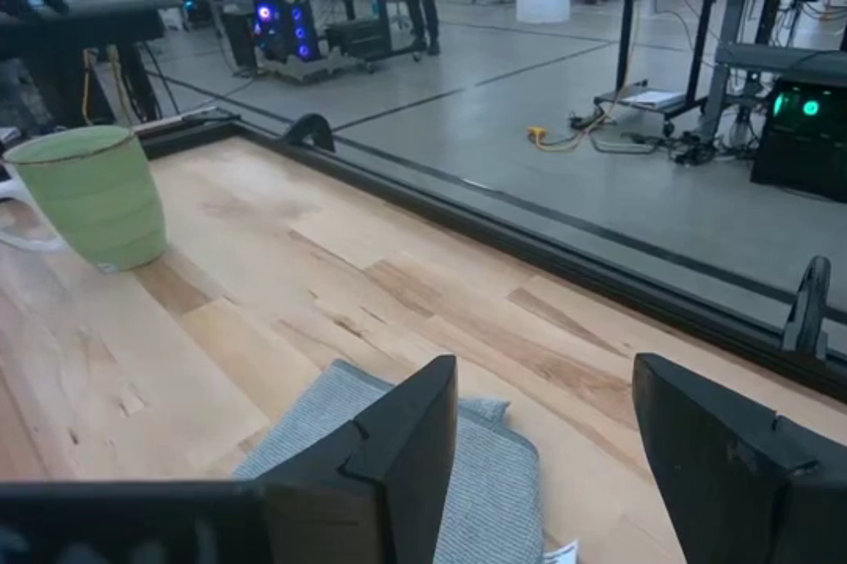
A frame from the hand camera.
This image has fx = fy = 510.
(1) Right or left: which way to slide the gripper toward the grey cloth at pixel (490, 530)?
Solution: The lateral correction needed for the grey cloth at pixel (490, 530) is to the left.
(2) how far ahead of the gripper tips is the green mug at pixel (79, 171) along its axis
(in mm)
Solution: Only counting the approach direction, the green mug at pixel (79, 171) is forward of the fingertip plane by 290 millimetres.
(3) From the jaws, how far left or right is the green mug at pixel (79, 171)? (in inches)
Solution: The left-right offset of the green mug at pixel (79, 171) with respect to the end effector is 12.9 inches to the left.
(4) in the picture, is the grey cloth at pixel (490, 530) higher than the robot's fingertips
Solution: No.
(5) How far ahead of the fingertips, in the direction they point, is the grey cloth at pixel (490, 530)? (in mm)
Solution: The forward offset of the grey cloth at pixel (490, 530) from the gripper's fingertips along the gripper's pointing direction is 78 millimetres.
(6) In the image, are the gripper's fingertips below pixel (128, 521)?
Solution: No.
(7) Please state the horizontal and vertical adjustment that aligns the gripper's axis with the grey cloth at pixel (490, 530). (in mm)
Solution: To center the grey cloth at pixel (490, 530) on the tool axis, the gripper moves 14 millimetres to the left and 128 millimetres down.
